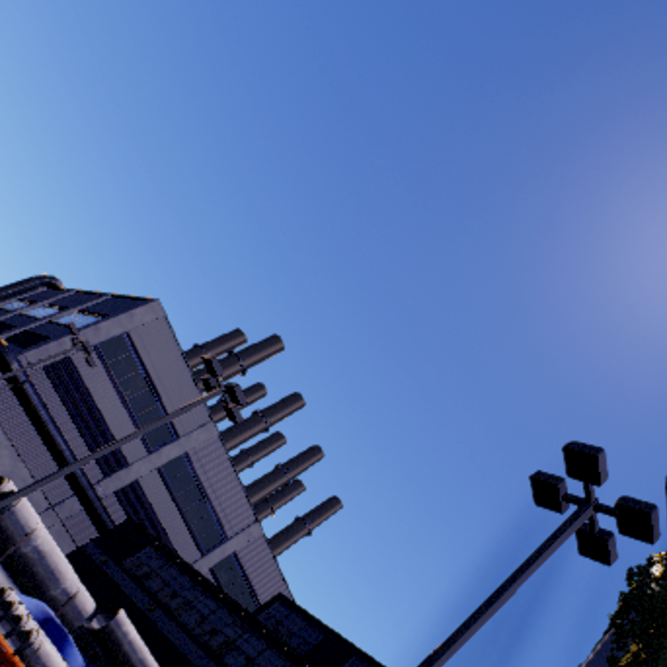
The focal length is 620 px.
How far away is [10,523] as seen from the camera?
23.0 metres

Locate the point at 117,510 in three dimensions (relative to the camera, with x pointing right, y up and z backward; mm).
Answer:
(-12364, -10632, -37632)

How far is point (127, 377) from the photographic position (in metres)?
37.8

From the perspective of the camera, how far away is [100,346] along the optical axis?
36935mm

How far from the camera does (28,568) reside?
23.4 metres

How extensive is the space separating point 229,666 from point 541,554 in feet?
56.0

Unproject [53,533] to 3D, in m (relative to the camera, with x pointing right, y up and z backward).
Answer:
(-15.16, -11.32, -35.74)

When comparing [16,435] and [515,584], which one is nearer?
[515,584]

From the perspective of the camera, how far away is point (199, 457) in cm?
4038

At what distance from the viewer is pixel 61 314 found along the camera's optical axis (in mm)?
43166

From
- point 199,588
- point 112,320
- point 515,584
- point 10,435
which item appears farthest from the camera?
point 112,320

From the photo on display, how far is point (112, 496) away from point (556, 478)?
3232cm

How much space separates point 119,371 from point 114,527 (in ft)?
28.6

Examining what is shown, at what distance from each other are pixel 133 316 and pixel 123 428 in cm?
638

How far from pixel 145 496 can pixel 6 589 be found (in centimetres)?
1805

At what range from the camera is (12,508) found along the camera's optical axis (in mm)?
23145

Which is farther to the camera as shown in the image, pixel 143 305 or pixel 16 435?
pixel 143 305

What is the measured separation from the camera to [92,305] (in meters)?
43.9

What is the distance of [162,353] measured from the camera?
127 ft

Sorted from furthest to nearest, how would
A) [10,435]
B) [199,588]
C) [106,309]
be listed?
[106,309]
[10,435]
[199,588]

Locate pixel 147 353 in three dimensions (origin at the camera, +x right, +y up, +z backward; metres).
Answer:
(-10.41, -1.57, -38.27)

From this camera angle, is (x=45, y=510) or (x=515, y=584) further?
(x=45, y=510)

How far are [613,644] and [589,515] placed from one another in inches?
125
